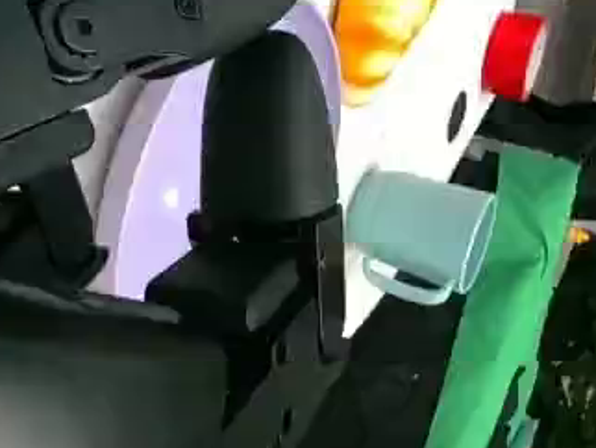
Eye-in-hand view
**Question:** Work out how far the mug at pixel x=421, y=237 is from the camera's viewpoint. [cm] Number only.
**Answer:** 53.4

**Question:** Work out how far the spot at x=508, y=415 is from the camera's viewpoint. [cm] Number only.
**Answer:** 123.1

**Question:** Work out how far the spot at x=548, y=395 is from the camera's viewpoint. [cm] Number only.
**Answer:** 422.5

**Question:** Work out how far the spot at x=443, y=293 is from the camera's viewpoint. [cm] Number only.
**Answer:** 53.5

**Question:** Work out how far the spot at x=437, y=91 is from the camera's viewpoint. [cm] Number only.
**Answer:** 67.2

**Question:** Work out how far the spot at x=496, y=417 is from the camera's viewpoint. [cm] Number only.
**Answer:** 102.6

